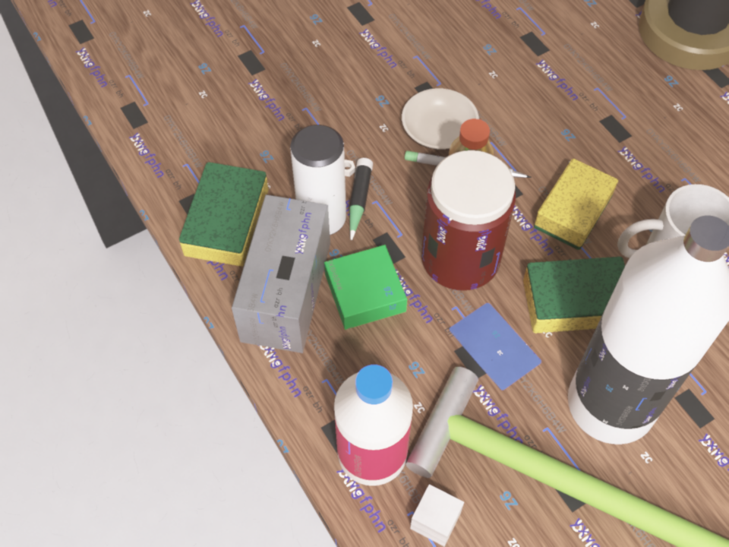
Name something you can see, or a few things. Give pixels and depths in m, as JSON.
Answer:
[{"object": "can", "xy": [320, 170], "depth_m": 0.932}, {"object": "sponge", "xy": [570, 292], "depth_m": 0.965}]

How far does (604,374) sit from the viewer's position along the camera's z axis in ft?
2.716

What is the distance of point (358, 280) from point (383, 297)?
3.3cm

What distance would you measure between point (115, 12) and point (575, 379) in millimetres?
742

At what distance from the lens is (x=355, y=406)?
0.791 meters

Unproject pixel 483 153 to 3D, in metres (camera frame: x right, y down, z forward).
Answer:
(0.116, -0.117, 0.922)

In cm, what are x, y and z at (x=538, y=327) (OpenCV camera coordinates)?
(17.7, 5.6, 96.9)

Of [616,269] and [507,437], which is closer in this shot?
[507,437]

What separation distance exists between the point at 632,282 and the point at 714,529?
297 millimetres

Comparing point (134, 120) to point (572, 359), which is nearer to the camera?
point (572, 359)

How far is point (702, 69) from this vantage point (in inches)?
45.54

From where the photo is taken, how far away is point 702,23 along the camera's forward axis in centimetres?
113.0

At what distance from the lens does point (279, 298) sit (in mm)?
915

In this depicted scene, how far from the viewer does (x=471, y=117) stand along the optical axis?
3.630 ft

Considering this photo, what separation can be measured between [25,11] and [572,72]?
0.696 metres

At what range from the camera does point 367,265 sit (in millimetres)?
989

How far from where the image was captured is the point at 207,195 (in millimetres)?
1028

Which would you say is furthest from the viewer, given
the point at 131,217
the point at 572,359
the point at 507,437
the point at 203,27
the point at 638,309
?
the point at 131,217
